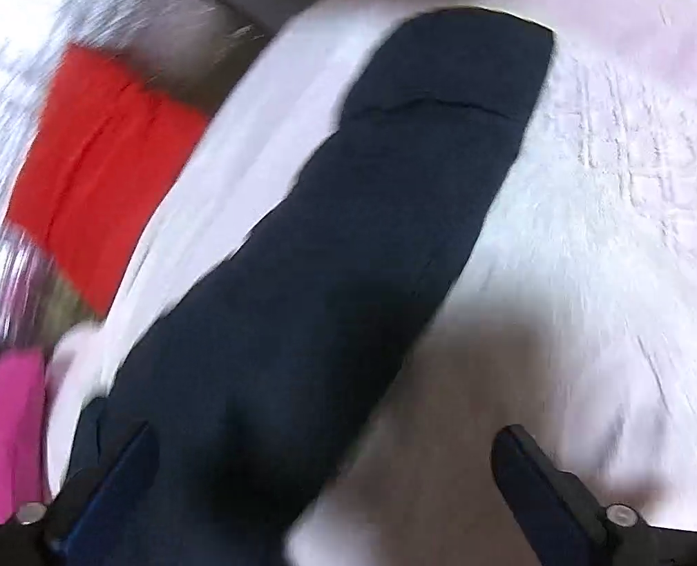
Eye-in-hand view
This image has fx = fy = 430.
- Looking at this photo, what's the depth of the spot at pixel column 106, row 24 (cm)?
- 59.2 centimeters
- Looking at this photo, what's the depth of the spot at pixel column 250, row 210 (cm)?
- 30.5 centimeters
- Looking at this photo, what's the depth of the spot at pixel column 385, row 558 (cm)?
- 14.0 centimeters
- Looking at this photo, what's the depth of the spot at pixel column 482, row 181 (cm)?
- 15.7 centimeters
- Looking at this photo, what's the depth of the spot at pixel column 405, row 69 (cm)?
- 17.9 centimeters
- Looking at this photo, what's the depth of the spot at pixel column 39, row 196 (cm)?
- 65.0 centimeters
